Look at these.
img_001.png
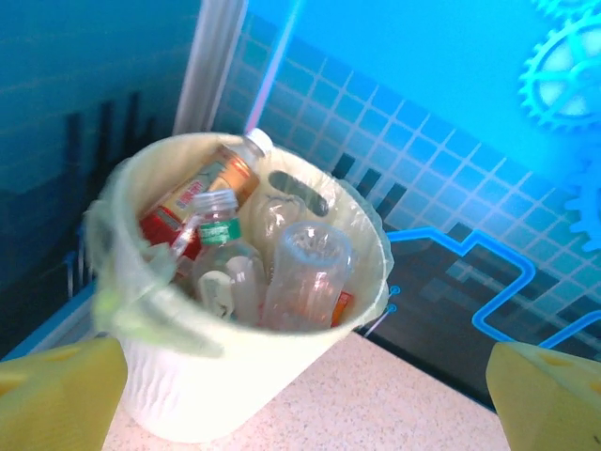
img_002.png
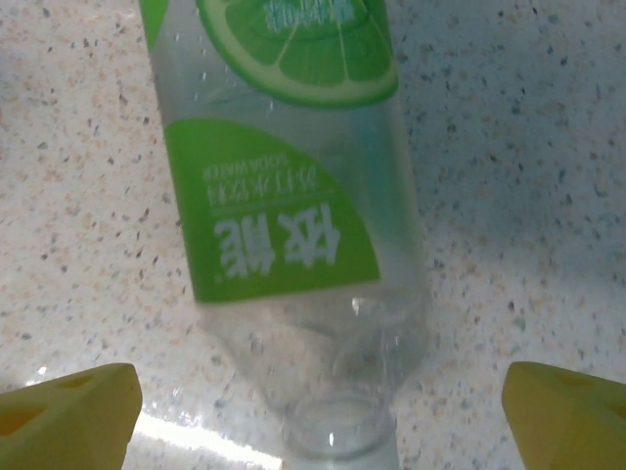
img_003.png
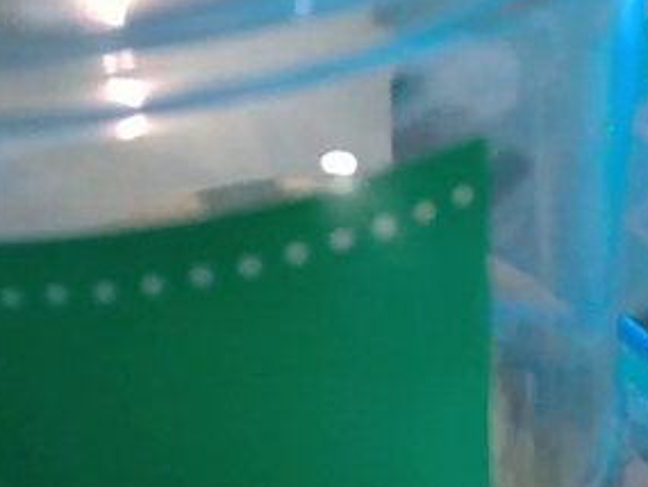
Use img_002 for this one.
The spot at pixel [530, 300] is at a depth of 13.5 centimeters.
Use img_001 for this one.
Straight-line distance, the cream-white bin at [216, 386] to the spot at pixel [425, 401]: 46.8 centimeters.
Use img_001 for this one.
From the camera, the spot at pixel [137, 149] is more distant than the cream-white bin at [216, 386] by 15.6 centimeters.
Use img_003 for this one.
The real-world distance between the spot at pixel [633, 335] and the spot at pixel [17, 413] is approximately 37.4 centimeters.
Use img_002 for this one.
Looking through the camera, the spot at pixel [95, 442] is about 7.7 centimeters away.
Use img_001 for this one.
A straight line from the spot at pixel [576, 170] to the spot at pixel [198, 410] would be 51.8 centimeters long.
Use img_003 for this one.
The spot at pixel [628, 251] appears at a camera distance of 40.4 centimeters.
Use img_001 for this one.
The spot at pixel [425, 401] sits 64.1 centimeters from the camera.
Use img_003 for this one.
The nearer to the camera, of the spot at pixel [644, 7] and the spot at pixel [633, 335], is the spot at pixel [644, 7].
